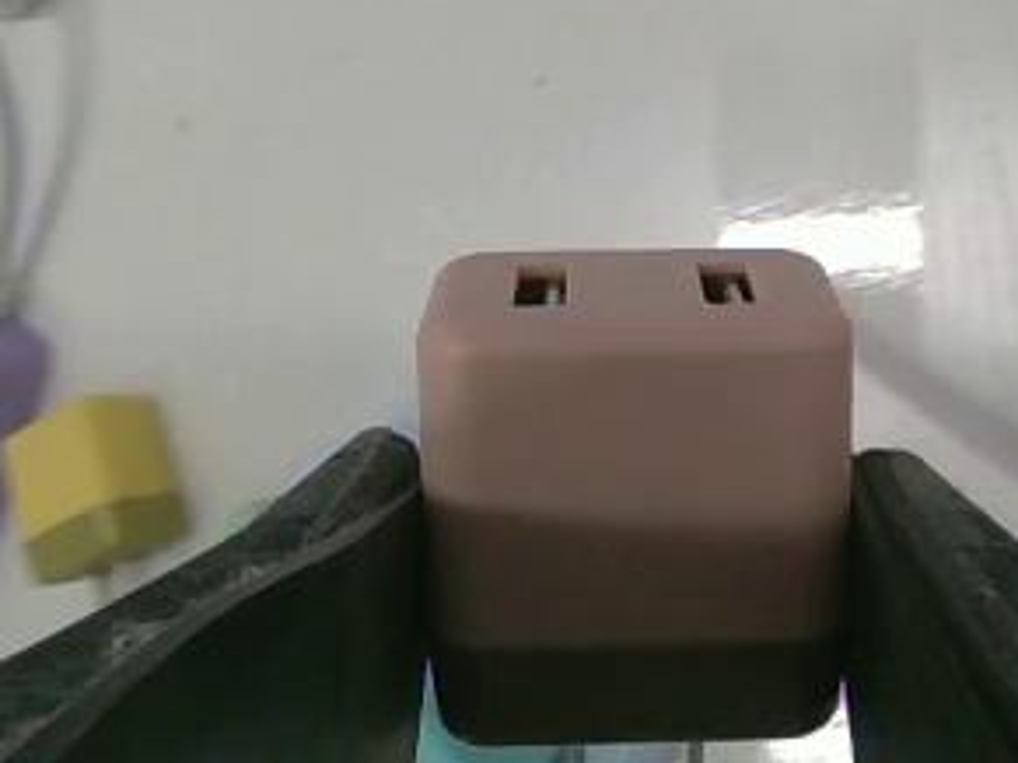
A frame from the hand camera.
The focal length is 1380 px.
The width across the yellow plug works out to 0.044 m.
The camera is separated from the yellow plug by 0.371 m.
